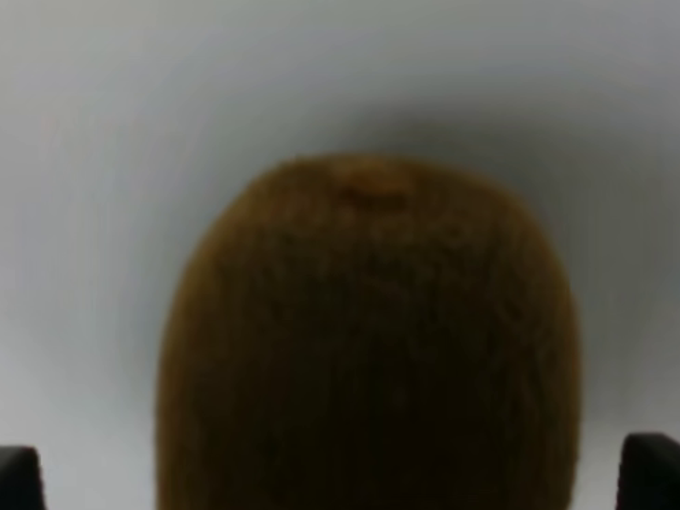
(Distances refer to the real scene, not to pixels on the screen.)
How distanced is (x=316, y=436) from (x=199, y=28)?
0.06 metres

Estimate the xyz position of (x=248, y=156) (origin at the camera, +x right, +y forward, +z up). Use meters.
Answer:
(-0.014, 0.128, 0.015)

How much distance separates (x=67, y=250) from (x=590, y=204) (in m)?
0.09

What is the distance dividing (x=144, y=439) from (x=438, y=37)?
89 millimetres

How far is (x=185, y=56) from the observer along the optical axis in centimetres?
12.2

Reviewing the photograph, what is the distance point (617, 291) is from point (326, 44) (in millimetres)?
63

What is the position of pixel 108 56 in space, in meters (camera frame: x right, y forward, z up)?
(-0.034, 0.122, 0.029)

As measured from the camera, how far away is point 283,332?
102mm

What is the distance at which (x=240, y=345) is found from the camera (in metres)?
0.10

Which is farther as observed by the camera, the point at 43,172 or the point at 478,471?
the point at 43,172

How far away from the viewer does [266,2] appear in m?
0.12

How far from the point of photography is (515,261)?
0.356 feet

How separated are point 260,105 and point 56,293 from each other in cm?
4.8

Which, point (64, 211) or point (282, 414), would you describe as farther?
point (64, 211)

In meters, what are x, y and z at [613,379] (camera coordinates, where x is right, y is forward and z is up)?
(0.047, 0.146, -0.022)

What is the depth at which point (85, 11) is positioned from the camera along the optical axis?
11.9 centimetres

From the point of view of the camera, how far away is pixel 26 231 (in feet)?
0.44

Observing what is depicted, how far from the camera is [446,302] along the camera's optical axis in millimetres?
102

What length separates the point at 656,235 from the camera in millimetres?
134

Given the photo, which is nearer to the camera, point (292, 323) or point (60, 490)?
point (292, 323)

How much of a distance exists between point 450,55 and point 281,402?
57mm
